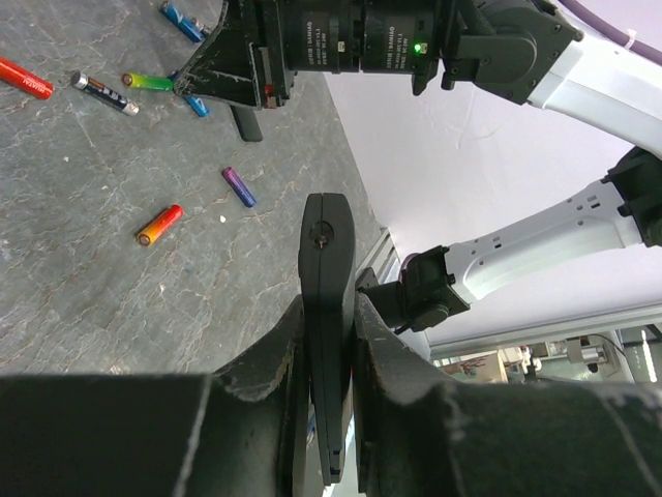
The spot at pixel [416, 370] or the spot at pixel [88, 252]: which one is nearer the camera? Answer: the spot at pixel [416, 370]
What's the z-distance of the spot at pixel [16, 123] from the camera in m? No need to be exact. Answer: about 0.21 meters
Give me the range from the camera to the spot at pixel [602, 312]. I need it in m. No need to be exact. Answer: about 0.79 meters
please estimate depth for the spot at pixel [473, 44]
I need it in m. No need to be exact. Answer: about 0.26 meters
Range to the spot at pixel [124, 95] in m? No need to be exact. Answer: about 0.29 meters
